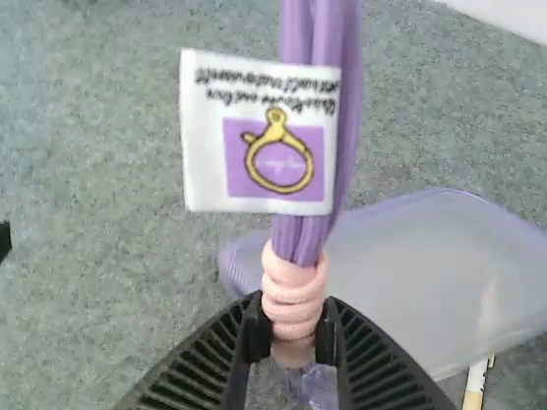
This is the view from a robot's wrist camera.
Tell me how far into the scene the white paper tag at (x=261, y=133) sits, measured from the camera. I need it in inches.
3.3
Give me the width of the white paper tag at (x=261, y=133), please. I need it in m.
0.029
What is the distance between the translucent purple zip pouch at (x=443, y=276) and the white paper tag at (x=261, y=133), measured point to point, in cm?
24.3
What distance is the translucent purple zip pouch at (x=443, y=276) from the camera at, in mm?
303
